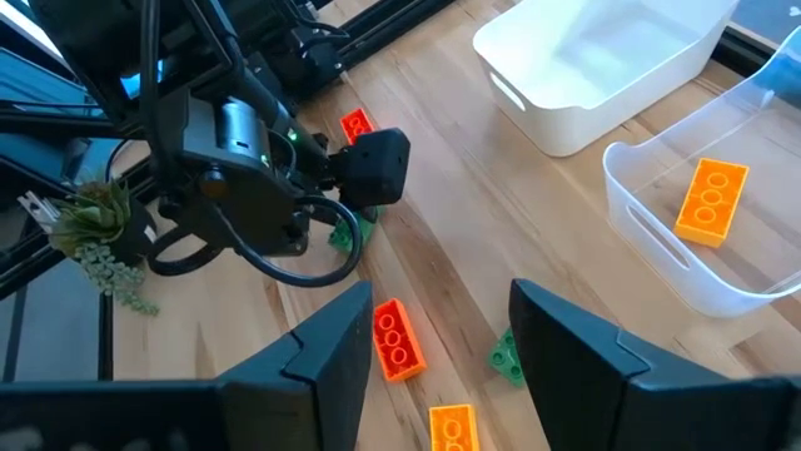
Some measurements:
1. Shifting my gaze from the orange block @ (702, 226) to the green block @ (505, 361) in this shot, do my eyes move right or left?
Left
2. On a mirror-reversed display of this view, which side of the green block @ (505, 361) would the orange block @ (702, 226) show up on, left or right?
Left
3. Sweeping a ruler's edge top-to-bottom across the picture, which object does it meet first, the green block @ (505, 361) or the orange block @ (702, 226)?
The orange block
